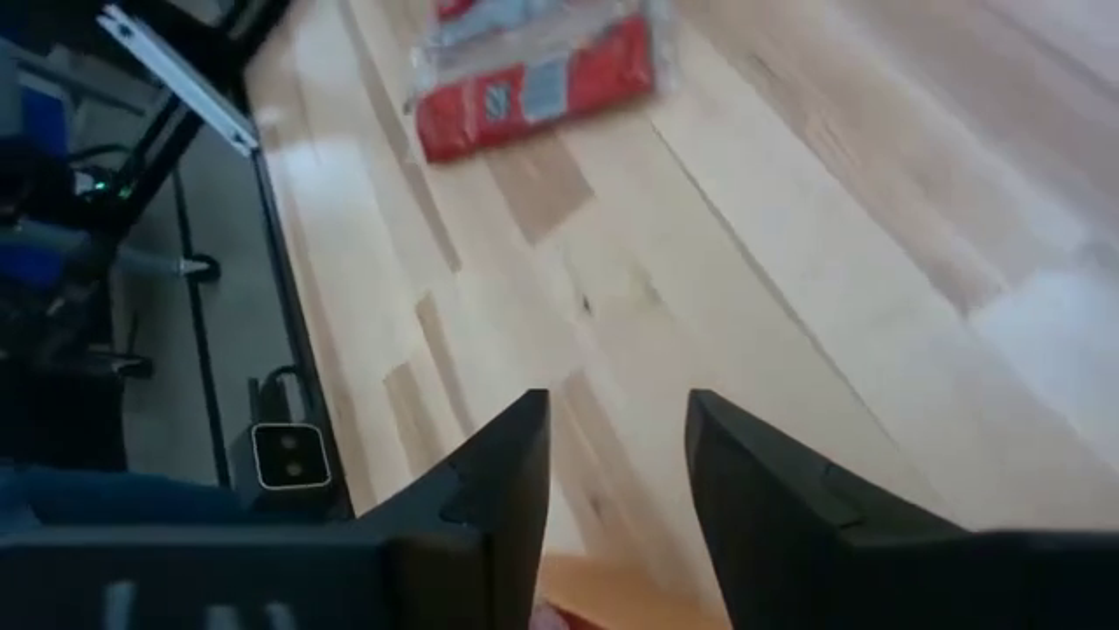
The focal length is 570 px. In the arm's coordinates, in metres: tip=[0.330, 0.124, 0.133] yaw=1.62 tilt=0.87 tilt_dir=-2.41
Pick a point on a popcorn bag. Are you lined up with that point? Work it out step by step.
Popcorn bag: at (527, 62)
Spot straight below the gripper: (806, 447)
Error right in the image ≈ -0.129 m
Error up in the image ≈ 0.227 m
Image right, in the arm's axes = (cos(yaw), sin(yaw)) = (cos(1.62), sin(1.62)) = (-0.049, 0.999)
Image up, in the arm's axes = (-sin(yaw), cos(yaw)) = (-0.999, -0.049)
Move = error right × image right + error up × image up = -0.129 × (-0.049, 0.999) + 0.227 × (-0.999, -0.049) = (-0.220, -0.140) m
Target = tip + move = (0.330, 0.124) + (-0.220, -0.140) = (0.110, -0.016) m
Length of the move = √((-0.220)² + (-0.140)²) = 0.261 m
Lined up (within 0.02 m)? 0.261 ≥ 0.02, so no
